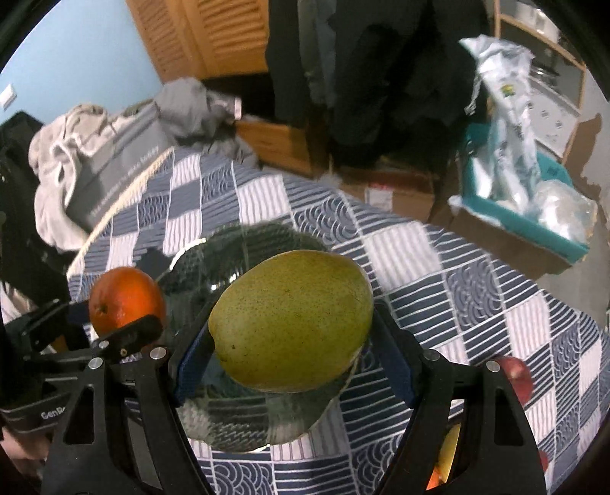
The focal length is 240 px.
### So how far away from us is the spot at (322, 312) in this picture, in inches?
3.3 in

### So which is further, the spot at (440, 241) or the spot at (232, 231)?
the spot at (232, 231)

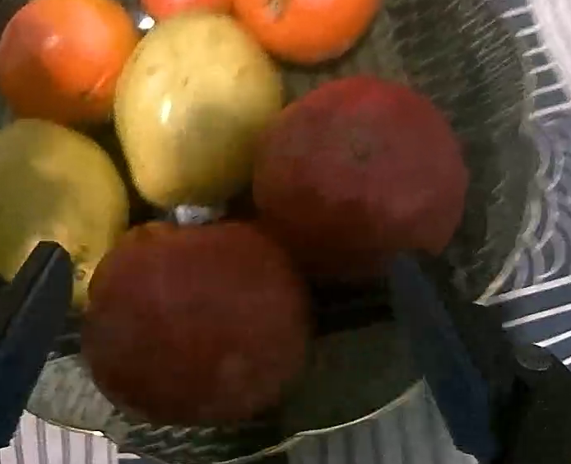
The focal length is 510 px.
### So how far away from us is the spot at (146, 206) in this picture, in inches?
7.6 in

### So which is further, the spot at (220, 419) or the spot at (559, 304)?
the spot at (559, 304)

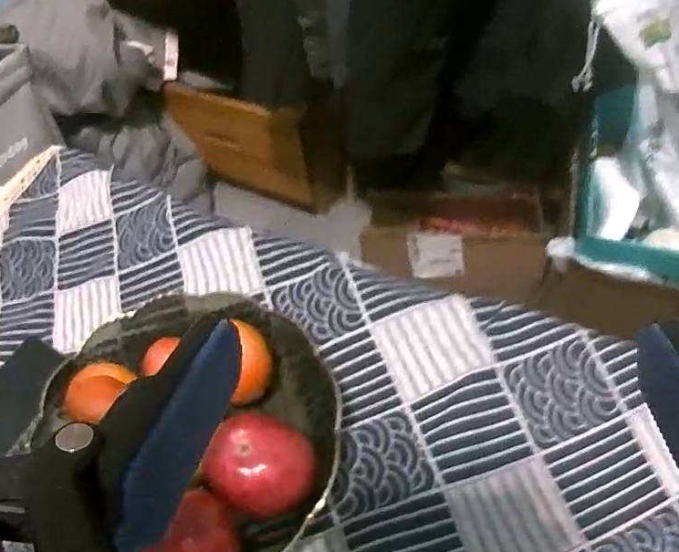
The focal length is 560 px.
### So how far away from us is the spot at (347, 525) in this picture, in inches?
13.5 in

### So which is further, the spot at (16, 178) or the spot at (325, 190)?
the spot at (325, 190)

